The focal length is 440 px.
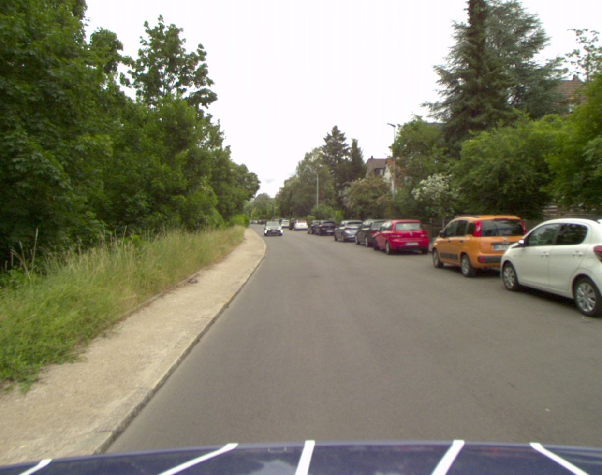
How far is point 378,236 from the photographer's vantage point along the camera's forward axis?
20452 millimetres

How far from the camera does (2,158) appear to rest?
382 inches

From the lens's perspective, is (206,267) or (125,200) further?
(125,200)

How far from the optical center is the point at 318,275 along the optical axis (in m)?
12.8

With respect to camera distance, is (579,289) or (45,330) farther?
(579,289)

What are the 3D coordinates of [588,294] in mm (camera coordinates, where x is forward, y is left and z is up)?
(6298, -4155, -820)

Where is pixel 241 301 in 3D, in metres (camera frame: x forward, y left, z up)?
(9.23, 1.24, -1.31)

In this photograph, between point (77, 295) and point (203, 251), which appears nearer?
point (77, 295)

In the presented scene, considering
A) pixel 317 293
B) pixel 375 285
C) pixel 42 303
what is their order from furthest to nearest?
pixel 375 285 > pixel 317 293 > pixel 42 303

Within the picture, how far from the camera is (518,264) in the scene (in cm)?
824

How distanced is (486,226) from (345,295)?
3.91 meters

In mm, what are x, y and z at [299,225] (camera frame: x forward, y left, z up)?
(59497, 184, 1656)

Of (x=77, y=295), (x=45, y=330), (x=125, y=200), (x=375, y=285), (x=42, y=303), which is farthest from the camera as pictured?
(x=125, y=200)

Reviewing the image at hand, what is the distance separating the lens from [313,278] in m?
12.3

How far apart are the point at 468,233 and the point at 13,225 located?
1060 centimetres

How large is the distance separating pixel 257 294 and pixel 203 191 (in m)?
17.6

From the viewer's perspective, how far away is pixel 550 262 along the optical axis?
7.18 metres

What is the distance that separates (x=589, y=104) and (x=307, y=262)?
10.1m

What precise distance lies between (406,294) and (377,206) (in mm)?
29074

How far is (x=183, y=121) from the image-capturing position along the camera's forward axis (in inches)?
820

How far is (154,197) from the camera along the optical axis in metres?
20.2

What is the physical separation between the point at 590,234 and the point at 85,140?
38.4ft

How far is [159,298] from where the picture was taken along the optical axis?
8.72 metres
